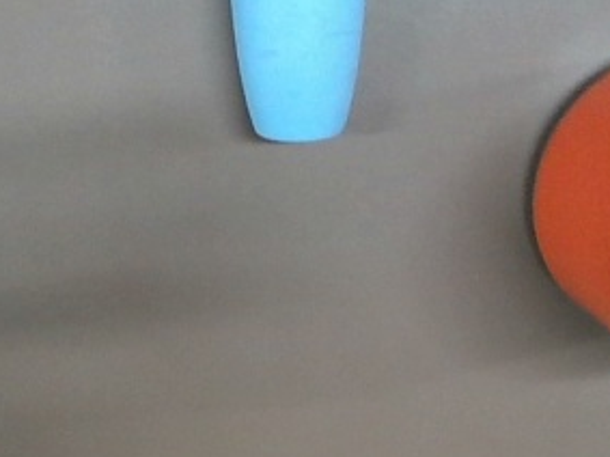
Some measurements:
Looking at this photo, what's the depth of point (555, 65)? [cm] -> Estimated at 51.9 centimeters.
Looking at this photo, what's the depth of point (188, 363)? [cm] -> Estimated at 55.4 centimeters.
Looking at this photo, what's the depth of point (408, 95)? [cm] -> Estimated at 51.8 centimeters.
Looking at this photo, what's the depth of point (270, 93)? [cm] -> Estimated at 46.1 centimeters.
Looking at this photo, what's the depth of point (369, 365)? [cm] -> Estimated at 56.1 centimeters.
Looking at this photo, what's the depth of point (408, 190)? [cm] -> Estimated at 53.3 centimeters.
